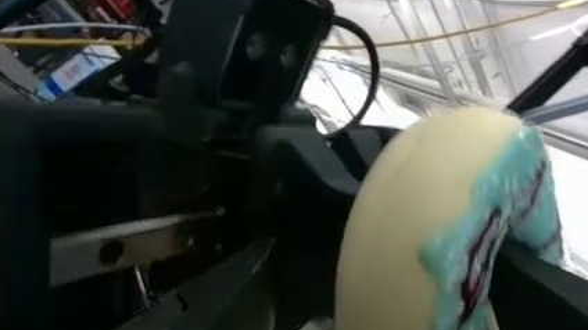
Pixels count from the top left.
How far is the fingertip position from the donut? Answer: 3.2 centimetres
